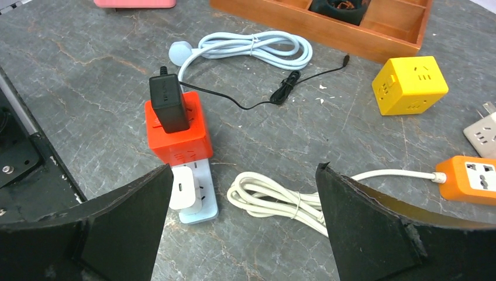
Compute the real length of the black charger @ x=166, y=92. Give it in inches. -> 2.3 inches or so.
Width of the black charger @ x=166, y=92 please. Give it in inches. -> It measures about 1.1 inches.
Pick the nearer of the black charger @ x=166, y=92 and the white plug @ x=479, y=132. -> Closer: the black charger
